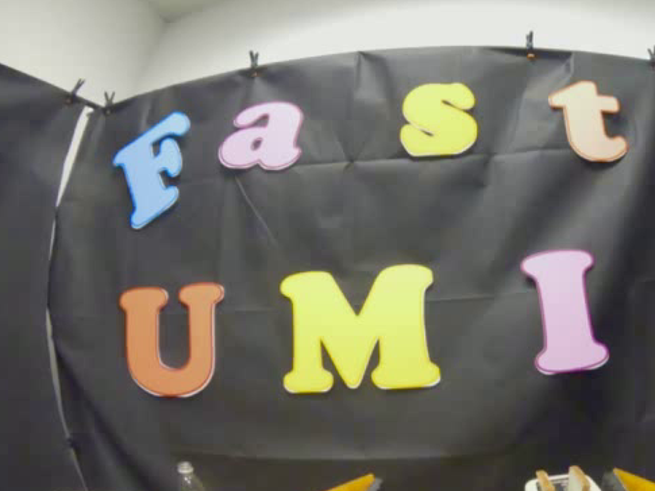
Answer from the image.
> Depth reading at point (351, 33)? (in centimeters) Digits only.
132.8
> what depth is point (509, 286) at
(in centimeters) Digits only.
89.6
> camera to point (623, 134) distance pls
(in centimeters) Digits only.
92.2
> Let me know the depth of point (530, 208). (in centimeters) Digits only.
92.8
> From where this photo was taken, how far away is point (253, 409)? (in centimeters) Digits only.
95.9
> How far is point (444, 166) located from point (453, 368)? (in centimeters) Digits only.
54.5
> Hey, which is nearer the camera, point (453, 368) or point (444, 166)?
point (453, 368)
